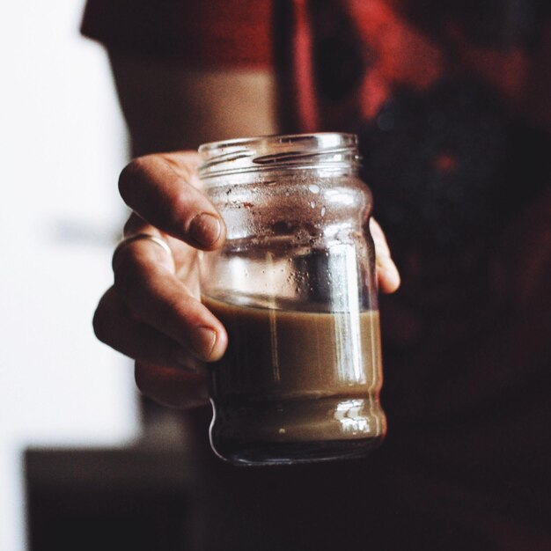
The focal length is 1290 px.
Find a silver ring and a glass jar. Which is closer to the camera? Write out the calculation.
Silver ring: pixel (143, 237), depth ~ 51.0 cm
Glass jar: pixel (294, 302), depth ~ 44.2 cm
Depths: 44.2 < 51.0
Closer: glass jar
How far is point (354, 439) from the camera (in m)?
0.453
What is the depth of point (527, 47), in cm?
59.6
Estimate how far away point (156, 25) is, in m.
0.659
